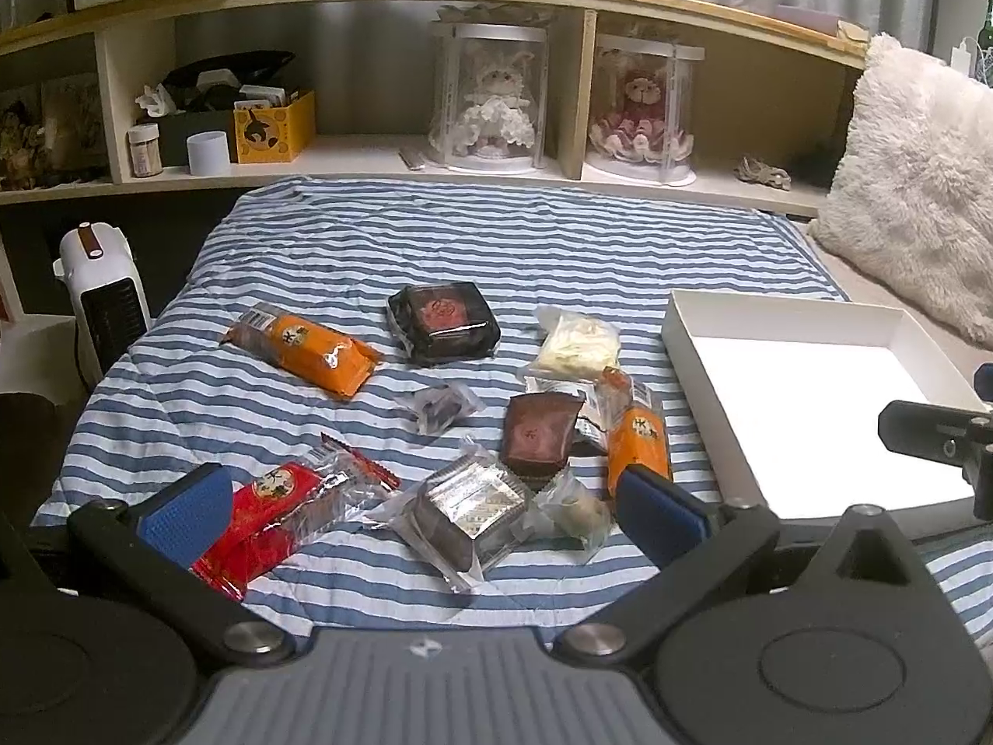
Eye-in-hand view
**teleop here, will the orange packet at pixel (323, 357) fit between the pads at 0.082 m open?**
yes

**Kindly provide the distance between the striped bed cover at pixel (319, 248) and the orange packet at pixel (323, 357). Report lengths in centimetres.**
20.9 cm

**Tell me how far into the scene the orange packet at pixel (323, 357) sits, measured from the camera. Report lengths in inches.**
17.0 in.

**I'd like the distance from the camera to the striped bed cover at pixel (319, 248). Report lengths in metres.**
I'd estimate 0.606 m.

